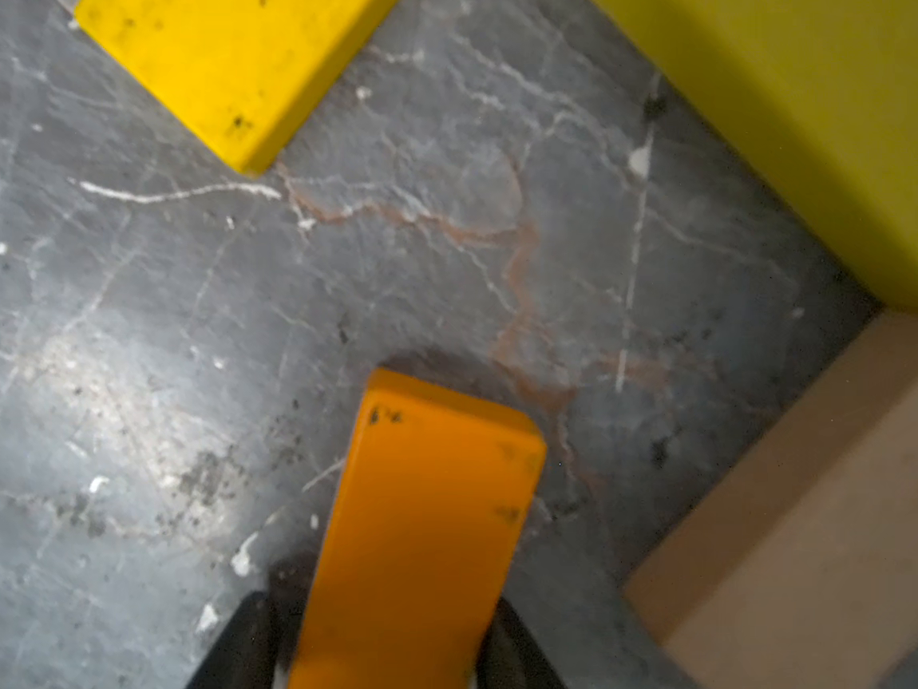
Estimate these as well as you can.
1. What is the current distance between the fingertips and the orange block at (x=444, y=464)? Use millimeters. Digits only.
35
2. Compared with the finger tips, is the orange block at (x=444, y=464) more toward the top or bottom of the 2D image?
top
